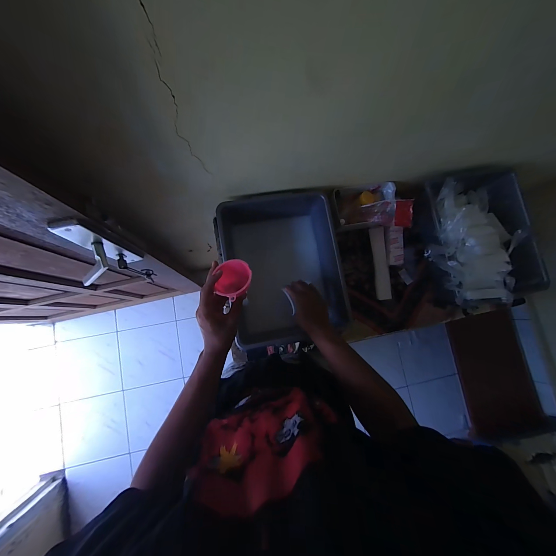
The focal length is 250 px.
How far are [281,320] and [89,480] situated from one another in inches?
51.15

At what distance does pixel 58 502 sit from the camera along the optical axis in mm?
1114

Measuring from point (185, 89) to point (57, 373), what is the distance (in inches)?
57.36

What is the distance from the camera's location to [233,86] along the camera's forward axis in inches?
22.39

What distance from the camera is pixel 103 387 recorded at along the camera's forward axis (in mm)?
1265

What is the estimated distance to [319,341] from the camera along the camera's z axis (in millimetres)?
570

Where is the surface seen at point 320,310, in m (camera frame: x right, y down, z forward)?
(0.107, 0.081, 0.631)

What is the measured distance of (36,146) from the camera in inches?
13.91

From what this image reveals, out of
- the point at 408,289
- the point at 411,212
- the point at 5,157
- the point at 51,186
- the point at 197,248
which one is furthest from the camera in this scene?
the point at 197,248

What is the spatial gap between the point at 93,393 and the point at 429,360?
1.80 m

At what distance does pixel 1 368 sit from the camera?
128.1 centimetres

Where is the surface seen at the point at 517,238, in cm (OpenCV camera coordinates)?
(66.1, -10.8, 68.8)

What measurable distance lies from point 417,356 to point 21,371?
6.855ft

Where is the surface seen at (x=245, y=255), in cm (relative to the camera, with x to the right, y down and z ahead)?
(-9.6, -6.5, 72.4)

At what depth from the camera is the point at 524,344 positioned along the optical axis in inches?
47.60

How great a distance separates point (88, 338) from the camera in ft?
4.22

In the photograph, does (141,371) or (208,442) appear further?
(141,371)

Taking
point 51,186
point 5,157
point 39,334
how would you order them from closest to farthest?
point 5,157 < point 51,186 < point 39,334

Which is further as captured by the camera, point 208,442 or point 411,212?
point 411,212

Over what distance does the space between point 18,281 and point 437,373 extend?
1.79m

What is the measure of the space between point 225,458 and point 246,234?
52.6 cm

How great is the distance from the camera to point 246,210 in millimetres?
687
